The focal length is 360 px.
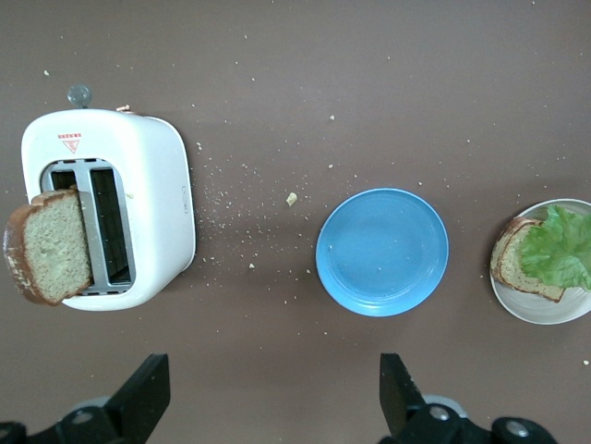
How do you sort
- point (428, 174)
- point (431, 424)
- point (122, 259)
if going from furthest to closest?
point (428, 174) > point (122, 259) > point (431, 424)

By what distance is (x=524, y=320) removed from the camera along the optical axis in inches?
22.65

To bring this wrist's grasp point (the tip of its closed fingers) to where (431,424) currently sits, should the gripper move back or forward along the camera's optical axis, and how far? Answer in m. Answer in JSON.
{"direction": "back", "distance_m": 0.066}

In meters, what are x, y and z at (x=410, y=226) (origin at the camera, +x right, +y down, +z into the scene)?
(0.168, 0.000, 0.536)

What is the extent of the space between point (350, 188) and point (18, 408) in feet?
2.204

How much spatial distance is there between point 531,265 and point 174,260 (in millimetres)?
493

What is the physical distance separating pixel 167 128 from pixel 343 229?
0.285m

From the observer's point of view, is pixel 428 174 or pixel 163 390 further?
pixel 428 174

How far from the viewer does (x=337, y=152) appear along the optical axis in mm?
525

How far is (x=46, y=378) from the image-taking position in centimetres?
59.9

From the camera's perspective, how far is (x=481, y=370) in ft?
1.946

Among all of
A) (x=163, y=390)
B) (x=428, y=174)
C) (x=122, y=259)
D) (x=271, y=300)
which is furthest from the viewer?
(x=271, y=300)

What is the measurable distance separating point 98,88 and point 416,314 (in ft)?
1.928

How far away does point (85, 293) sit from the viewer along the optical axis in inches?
15.68

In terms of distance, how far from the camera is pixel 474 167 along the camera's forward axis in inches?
20.81

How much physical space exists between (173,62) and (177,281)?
0.325 meters

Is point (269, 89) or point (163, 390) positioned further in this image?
point (269, 89)

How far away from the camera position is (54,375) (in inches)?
23.54

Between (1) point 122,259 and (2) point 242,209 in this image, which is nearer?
(1) point 122,259

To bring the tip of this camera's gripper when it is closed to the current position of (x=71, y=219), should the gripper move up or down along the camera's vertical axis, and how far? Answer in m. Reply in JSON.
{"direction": "up", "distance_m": 0.069}

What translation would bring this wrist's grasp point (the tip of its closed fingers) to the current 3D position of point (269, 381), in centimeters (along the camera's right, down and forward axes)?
(-3.9, 19.9, 43.5)

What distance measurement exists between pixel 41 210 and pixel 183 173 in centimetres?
19.1

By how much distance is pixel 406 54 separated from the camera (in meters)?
0.498

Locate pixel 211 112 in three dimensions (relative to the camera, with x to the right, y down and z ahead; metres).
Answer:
(-0.126, -0.163, 0.513)

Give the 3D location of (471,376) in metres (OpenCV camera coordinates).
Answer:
(0.290, 0.251, 0.595)

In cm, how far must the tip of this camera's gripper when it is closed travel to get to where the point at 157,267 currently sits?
28.2

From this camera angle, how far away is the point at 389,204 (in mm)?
528
